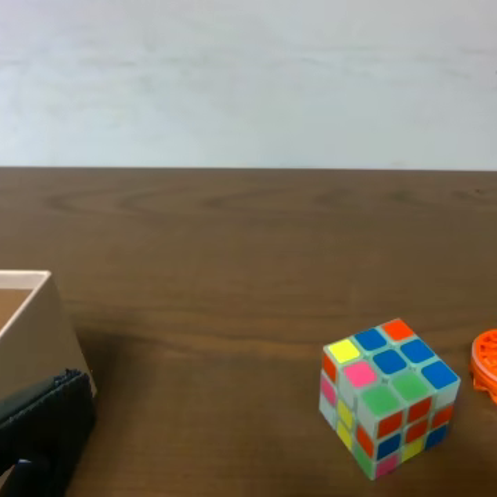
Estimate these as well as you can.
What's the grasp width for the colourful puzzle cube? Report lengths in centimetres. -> 7.5 centimeters
